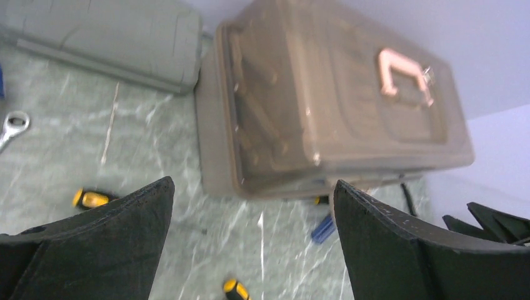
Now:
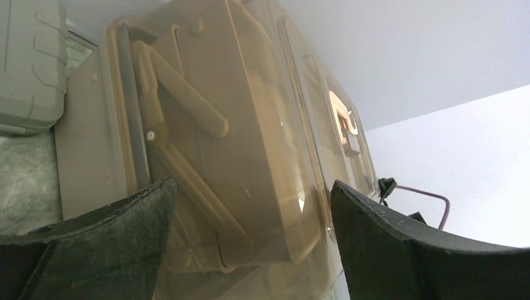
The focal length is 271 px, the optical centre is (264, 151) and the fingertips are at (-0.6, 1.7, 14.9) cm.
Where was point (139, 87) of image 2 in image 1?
[231, 60]
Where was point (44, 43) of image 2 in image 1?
[190, 41]
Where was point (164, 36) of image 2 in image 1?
[246, 27]
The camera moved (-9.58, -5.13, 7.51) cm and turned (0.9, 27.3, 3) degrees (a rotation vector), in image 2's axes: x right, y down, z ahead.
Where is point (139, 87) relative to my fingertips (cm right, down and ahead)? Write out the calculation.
In image 1: (231, 60)
Lens distortion: small
Without the rotation = (231, 60) rotated by (-0.9, -27.3, -3) degrees = (74, 53)
Shift in x = 74 − 139 = -65 px
Pixels from centre = 74 − 264 = -190 px
Depth = (focal length × move right − pixels from centre × move ahead) / shift = (271 × (-9.58) − (-190) × 7.51) / (-65) = (-2596.18 − (-1426.9)) / (-65) = -1169.28 / (-65) = 18.0 cm
Right of the camera = (x − centre x) × depth / focal length = (139 − 264) × 18.0 / 271 = -8.3 cm
Down from the camera = (y − centre y) × depth / focal length = (87 − 151) × 18.0 / 271 = -4.3 cm
From the fingertips = (right, down, depth) − fingertips = (-8.3, -4.3, 18.0) − (-0.6, 1.7, 14.9) = (-7.7, -6.0, 3.1) cm
Would the fingertips close on that exact spot? no
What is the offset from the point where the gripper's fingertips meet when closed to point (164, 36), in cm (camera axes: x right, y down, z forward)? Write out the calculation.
In image 1: (246, 27)
Lens distortion: small
Without the rotation = (246, 27) rotated by (-0.9, -27.3, -3) degrees = (93, 17)
Shift in x = 93 − 164 = -71 px
Pixels from centre = 93 − 264 = -171 px
Depth = (focal length × move right − pixels from centre × move ahead) / shift = (271 × (-9.58) − (-171) × 7.51) / (-71) = (-2596.18 − (-1284.21)) / (-71) = -1311.97 / (-71) = 18.5 cm
Right of the camera ≈ -7.0 cm
Down from the camera ≈ -8.0 cm
From the fingertips = (right, down, depth) − fingertips = (-7.0, -8.0, 18.5) − (-0.6, 1.7, 14.9) = (-6.4, -9.7, 3.6) cm
Would the fingertips close on that exact spot? no
